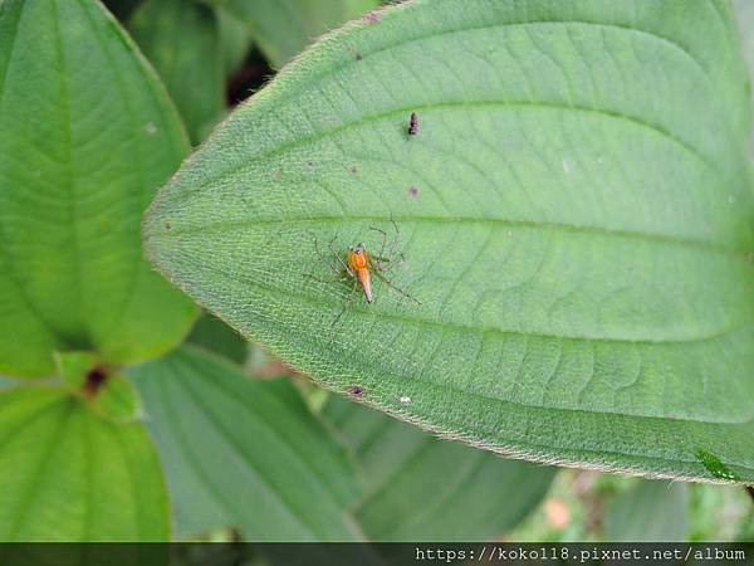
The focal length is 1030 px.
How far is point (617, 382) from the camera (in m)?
0.154
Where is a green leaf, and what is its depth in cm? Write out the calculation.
Position in the image: (244, 452)
Edge pixels: (133, 369), (357, 537)
Apparent span = √((357 - 133)² + (537 - 369)²) = 280 px
Physical span ≈ 5.8 cm
Distance from the camera = focal length × physical span / apparent span = 1030 × 5.8 / 280 = 21.3 cm
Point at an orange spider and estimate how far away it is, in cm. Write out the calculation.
Position in the image: (363, 268)
Edge pixels: (309, 276), (396, 264)
Apparent span = √((396 - 309)² + (276 - 264)²) = 88 px
Physical span ≈ 1.2 cm
Distance from the camera = focal length × physical span / apparent span = 1030 × 1.2 / 88 = 14.0 cm
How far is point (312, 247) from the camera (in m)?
0.144
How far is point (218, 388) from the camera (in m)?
0.214
